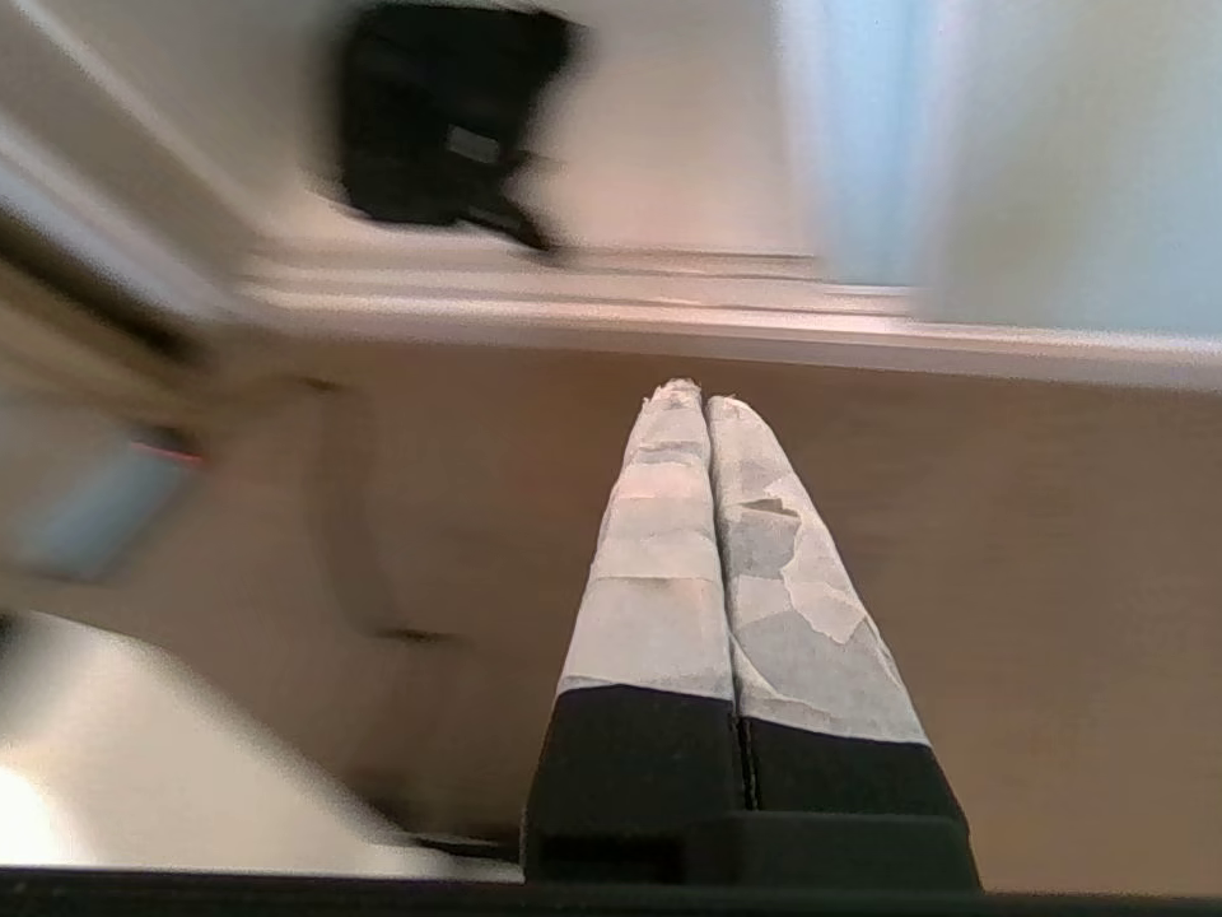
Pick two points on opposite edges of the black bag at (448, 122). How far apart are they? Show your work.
True size ≈ 25.3 cm
Edges: (338, 112), (527, 130)
Apparent size = √((527 − 338)² + (130 − 112)²) = 190 px
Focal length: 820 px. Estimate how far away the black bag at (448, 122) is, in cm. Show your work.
Depth = focal length × true size ÷ apparent size = 820 × 25.3 ÷ 190 = 109.2 cm
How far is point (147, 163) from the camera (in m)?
0.959
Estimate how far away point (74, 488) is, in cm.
111.1
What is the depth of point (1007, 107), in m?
0.579
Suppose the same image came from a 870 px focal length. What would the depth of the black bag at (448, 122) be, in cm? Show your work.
Depth = focal length × true size ÷ apparent size = 870 × 25.3 ÷ 190 = 115.8 cm
